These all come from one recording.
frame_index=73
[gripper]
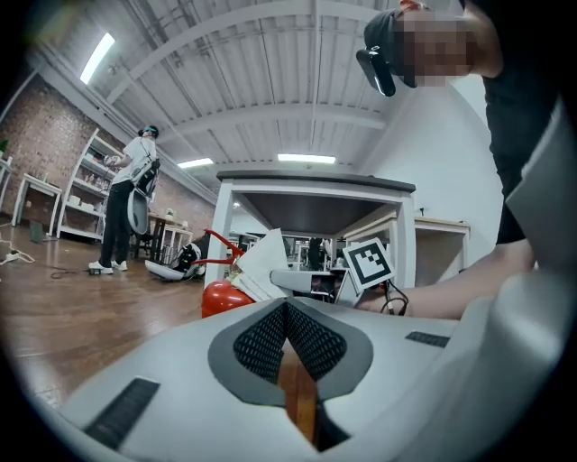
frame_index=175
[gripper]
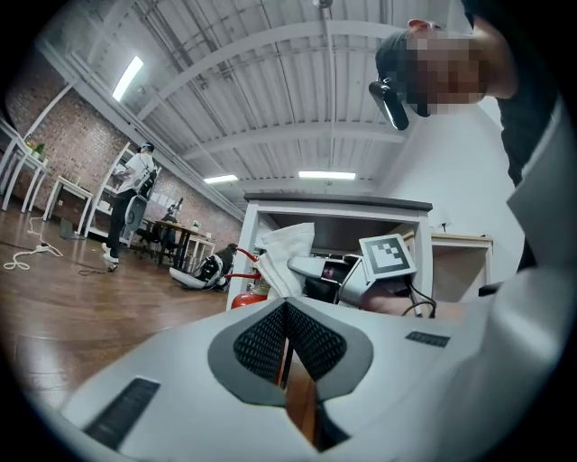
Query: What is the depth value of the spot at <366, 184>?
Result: I'd say 10.9 feet.
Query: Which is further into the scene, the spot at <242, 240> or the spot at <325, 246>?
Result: The spot at <325, 246> is further.
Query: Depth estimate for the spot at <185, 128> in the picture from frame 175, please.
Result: 7.5 feet.
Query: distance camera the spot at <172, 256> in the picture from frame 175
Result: That's 8.4 feet.
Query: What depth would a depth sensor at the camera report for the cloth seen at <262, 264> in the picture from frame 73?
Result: I'd estimate 0.8 feet.
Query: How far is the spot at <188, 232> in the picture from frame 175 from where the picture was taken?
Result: The camera is 6.8 feet from the spot at <188, 232> in the picture from frame 175.
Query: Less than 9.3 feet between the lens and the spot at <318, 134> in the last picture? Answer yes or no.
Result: yes
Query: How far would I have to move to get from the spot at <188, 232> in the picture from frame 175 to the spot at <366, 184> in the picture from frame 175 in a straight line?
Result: It's about 13.9 feet.
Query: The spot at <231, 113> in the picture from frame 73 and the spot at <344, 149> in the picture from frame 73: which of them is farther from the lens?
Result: The spot at <344, 149> in the picture from frame 73 is further away.
